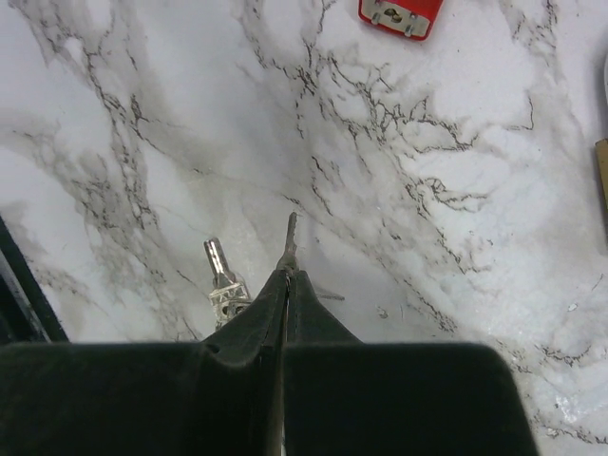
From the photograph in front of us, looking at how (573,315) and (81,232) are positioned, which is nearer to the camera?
(573,315)

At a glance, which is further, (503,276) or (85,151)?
(85,151)

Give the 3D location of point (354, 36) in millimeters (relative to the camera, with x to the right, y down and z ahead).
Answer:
(23, -92, 177)

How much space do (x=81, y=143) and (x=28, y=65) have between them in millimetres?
58

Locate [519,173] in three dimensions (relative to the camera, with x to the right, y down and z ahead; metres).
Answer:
(0.094, -0.025, 0.163)

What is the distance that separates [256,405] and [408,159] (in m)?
0.143

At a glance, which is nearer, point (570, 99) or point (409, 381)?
point (409, 381)

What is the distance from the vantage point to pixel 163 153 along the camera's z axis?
0.193 m

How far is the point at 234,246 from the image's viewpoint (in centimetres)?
18.5

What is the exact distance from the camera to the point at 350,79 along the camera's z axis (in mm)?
177

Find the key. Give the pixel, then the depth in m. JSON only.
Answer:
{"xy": [289, 237], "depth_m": 0.180}

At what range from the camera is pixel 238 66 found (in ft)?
0.613

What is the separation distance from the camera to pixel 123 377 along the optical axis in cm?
3.2

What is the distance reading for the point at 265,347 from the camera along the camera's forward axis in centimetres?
7.7

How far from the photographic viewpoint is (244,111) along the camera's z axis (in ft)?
0.610

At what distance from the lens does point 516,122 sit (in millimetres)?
164

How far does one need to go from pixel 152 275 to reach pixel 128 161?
62mm

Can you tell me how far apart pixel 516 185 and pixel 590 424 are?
0.106 m
